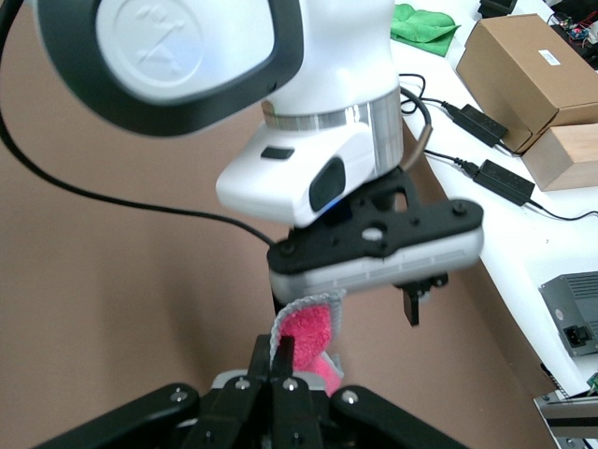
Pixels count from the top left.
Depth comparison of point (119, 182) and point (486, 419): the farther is point (119, 182).
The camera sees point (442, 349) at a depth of 54.9 cm.
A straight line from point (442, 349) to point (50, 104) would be 83.5 cm long.
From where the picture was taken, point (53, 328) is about 49.9 cm away.
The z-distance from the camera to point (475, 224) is 19.8 cm.
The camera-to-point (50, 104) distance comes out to 69.8 cm.
